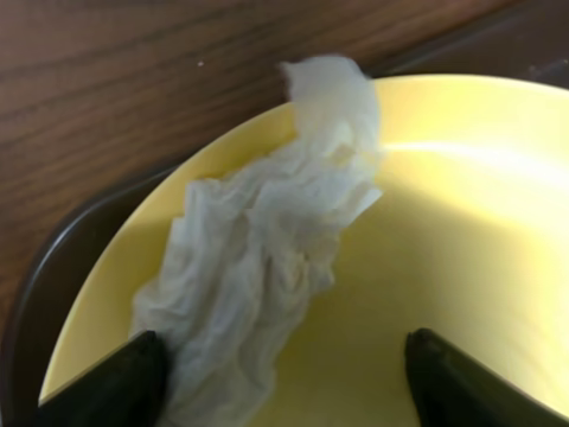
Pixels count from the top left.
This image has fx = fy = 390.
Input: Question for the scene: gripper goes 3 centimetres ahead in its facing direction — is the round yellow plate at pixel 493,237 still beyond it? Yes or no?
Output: no
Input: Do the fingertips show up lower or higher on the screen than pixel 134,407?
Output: The fingertips are higher in the photo.
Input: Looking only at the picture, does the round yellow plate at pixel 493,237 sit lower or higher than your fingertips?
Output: The round yellow plate at pixel 493,237 is higher in the picture.
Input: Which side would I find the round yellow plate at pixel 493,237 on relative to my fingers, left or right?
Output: Measured against the claw, the round yellow plate at pixel 493,237 lies right.
